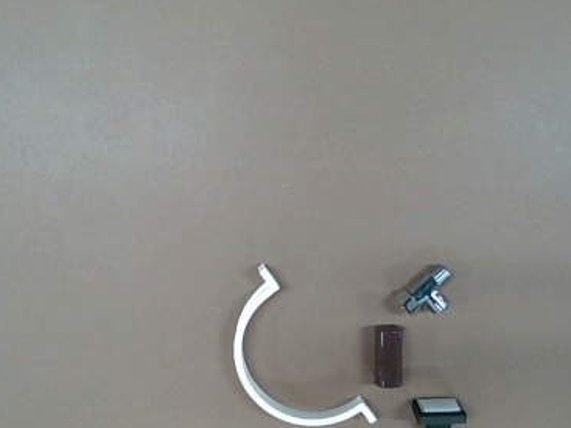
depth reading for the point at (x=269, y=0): 60.7 cm
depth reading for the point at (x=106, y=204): 61.2 cm
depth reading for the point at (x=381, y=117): 61.6 cm
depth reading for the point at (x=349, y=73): 61.3 cm
